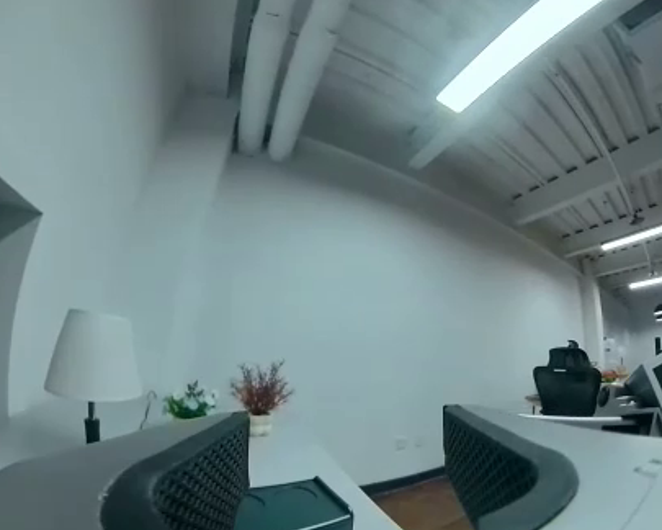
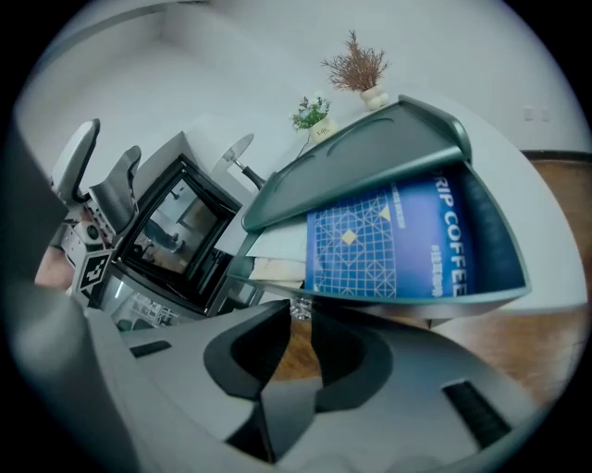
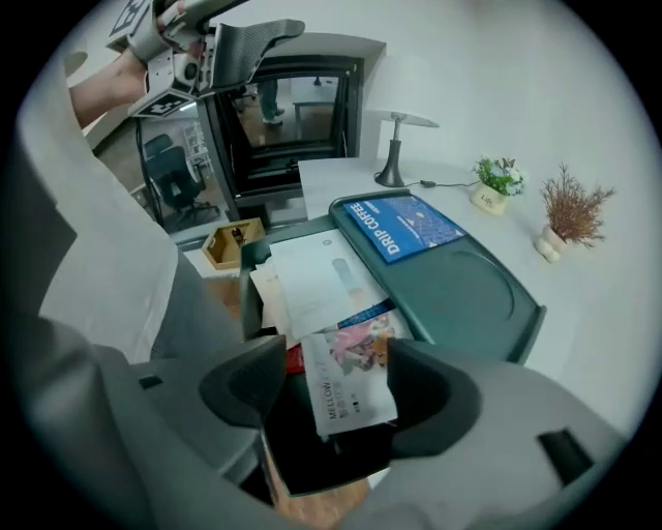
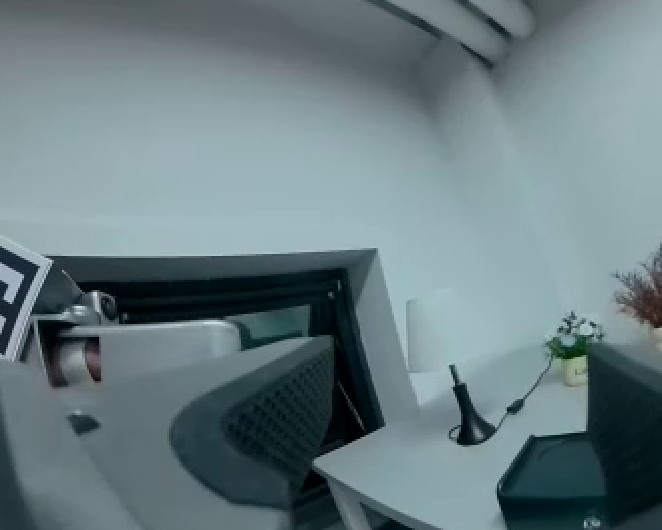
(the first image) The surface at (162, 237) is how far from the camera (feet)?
3.7
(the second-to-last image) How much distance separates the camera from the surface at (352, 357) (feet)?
0.4
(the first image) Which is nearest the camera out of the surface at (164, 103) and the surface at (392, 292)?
surface at (164, 103)
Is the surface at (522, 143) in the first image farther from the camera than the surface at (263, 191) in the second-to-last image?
Yes
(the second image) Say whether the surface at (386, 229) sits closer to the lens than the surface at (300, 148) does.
Yes
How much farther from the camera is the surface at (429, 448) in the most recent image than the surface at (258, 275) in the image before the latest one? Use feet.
1.7
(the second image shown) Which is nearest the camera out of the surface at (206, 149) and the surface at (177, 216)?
surface at (206, 149)
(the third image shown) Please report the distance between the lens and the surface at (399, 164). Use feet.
2.1
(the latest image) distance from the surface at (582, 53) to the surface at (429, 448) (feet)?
5.6
